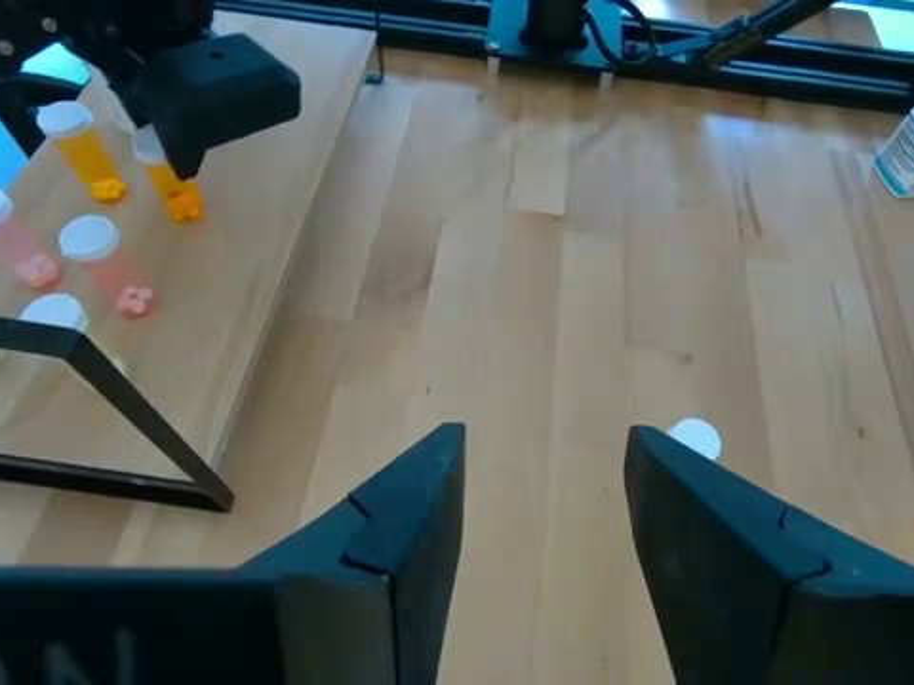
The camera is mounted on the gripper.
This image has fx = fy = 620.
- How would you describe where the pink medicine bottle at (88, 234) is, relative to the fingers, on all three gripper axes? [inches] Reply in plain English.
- The displacement from the fingertips to the pink medicine bottle at (88, 234) in the end-effector frame is 8.6 inches to the left, 0.1 inches up and 8.5 inches forward.
